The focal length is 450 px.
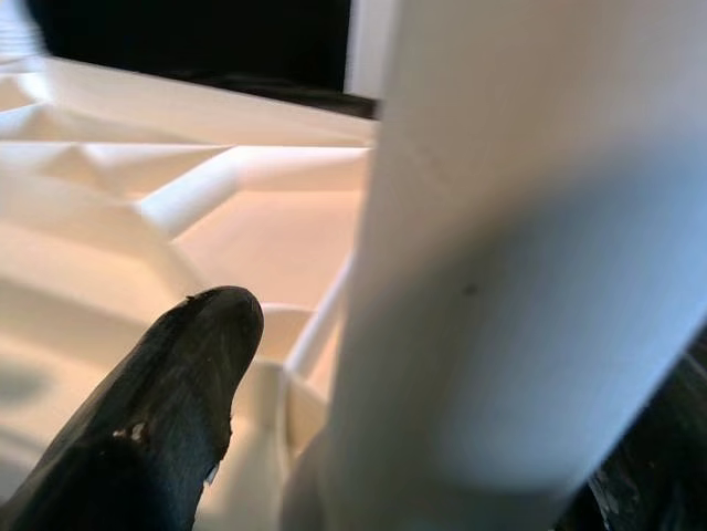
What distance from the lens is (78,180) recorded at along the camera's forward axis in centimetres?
25.7

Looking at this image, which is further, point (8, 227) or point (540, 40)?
point (8, 227)

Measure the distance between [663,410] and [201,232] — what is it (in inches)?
8.33

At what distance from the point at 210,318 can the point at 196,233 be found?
0.159m

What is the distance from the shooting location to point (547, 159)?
4.7cm

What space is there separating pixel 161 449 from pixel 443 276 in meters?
0.044

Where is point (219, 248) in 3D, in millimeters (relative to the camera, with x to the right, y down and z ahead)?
(-66, -6, 218)

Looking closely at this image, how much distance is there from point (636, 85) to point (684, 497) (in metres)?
0.051

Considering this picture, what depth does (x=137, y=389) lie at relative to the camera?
2.44 inches

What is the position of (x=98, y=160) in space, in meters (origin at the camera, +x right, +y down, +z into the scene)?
(-0.155, -0.060, 0.270)

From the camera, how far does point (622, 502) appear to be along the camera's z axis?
60 mm

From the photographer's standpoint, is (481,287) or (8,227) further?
(8,227)

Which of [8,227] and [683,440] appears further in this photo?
[8,227]

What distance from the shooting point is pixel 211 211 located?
253mm

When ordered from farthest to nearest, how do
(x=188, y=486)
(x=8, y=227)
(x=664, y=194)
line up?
(x=8, y=227) > (x=188, y=486) > (x=664, y=194)

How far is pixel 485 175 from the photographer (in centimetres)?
5.1

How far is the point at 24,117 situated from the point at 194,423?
0.351 m

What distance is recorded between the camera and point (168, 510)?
61mm

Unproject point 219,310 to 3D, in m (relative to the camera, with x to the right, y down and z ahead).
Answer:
(-0.025, 0.009, 0.083)

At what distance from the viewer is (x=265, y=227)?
0.248 meters

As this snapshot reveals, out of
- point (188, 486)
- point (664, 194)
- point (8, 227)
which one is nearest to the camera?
point (664, 194)

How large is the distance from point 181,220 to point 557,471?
0.219 metres

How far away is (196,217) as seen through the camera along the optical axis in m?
0.244
